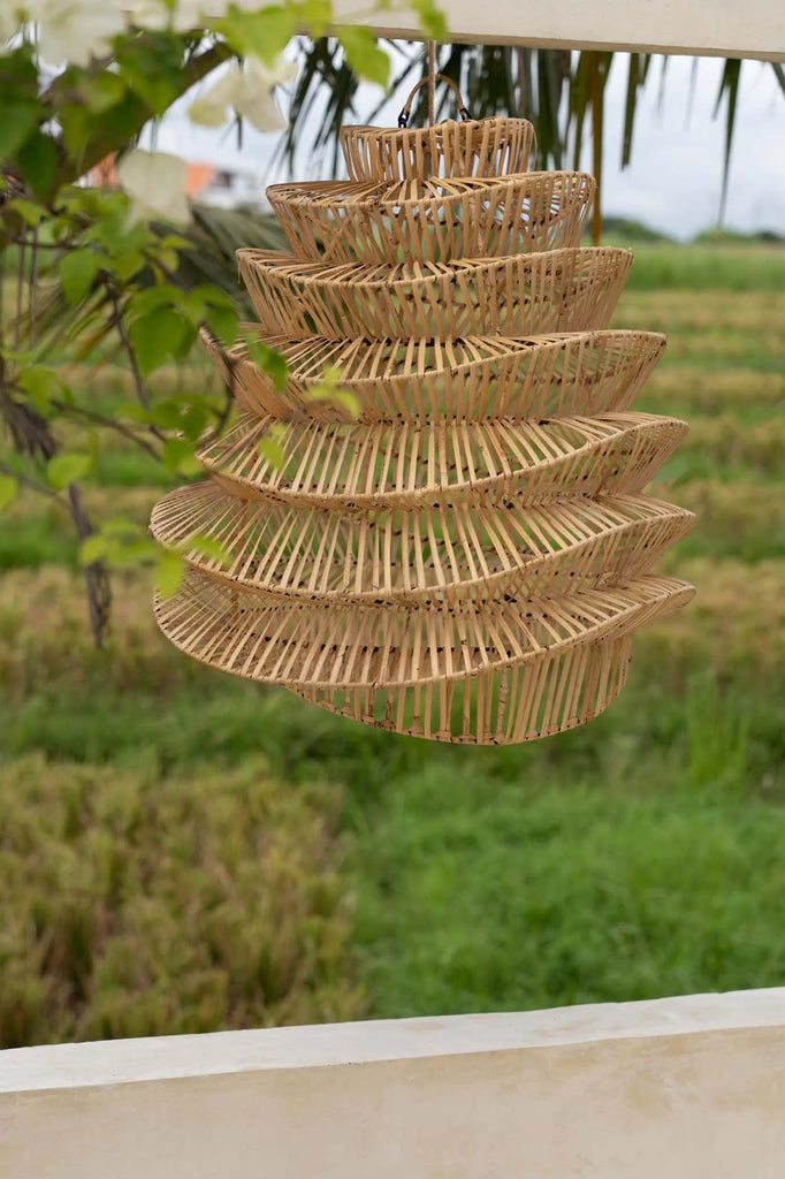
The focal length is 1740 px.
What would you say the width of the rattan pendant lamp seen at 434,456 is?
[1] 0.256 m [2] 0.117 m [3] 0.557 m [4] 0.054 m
[3] 0.557 m
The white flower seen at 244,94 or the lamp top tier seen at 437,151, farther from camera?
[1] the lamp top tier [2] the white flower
[1] the lamp top tier
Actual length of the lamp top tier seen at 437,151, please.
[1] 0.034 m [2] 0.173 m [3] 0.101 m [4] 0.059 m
[2] 0.173 m
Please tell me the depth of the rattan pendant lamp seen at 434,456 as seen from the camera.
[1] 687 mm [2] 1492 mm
[2] 1492 mm
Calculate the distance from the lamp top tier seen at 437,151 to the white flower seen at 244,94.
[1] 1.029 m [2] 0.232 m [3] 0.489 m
[3] 0.489 m
